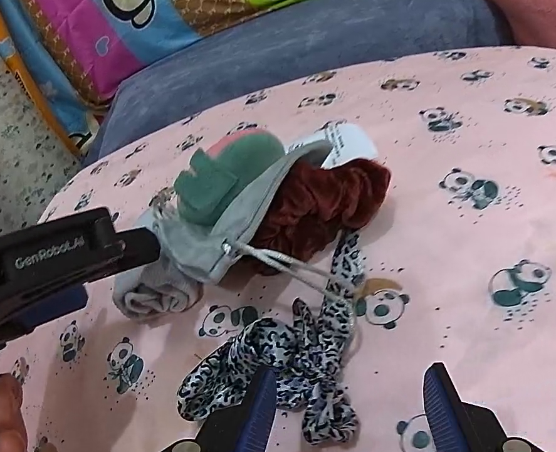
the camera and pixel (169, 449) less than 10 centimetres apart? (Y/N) Y
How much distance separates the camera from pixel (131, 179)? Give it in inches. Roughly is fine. Approximately 16 inches
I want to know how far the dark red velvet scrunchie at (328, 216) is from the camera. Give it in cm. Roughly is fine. Approximately 19 centimetres
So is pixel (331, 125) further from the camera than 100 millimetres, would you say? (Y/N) Y
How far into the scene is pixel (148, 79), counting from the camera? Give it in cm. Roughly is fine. Approximately 71 centimetres
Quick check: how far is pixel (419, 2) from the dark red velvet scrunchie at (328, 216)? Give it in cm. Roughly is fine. Approximately 59 centimetres
